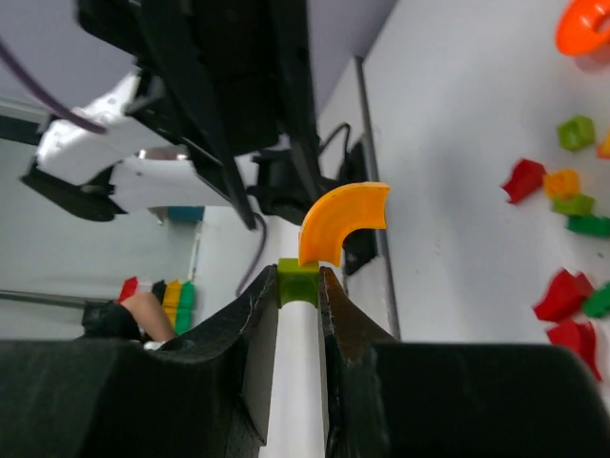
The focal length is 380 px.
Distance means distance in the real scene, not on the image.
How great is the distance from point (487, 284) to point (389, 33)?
432mm

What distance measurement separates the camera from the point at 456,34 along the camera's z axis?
0.398m

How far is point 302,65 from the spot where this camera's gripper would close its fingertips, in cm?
11.3

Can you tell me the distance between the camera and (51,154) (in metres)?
0.414

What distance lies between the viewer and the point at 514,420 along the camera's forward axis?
2.9 centimetres

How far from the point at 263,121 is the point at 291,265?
0.392 feet

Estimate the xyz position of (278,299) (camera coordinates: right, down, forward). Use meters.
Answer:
(-0.009, 0.020, 0.105)

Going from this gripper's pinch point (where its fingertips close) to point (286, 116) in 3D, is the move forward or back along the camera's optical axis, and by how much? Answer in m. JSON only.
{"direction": "forward", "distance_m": 0.061}

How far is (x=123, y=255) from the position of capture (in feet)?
8.867

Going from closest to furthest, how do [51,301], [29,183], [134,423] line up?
[134,423] → [29,183] → [51,301]

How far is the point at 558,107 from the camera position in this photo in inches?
10.36

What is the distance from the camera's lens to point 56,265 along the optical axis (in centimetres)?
255.2

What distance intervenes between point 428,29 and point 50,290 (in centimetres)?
287.4

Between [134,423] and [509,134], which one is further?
[509,134]

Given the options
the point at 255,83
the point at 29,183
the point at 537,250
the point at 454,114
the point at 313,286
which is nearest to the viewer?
the point at 313,286

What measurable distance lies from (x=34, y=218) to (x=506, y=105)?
3.127 m

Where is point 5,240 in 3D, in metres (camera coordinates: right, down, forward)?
(-2.080, 0.094, 2.506)

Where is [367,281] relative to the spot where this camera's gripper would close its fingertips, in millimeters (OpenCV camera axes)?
(75, 51, 326)

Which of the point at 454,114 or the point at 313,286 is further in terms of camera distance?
the point at 454,114

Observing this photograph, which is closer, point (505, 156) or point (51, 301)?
point (505, 156)

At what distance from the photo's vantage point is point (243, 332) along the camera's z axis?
81 millimetres

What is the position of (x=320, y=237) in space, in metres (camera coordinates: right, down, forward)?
(0.003, 0.004, 0.143)

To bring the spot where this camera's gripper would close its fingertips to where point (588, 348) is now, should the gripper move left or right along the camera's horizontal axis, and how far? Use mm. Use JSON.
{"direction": "right", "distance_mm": 162}

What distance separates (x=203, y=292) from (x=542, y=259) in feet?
7.911

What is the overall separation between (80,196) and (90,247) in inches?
100.48

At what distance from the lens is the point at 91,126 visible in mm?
367

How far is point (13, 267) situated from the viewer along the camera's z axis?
2471 mm
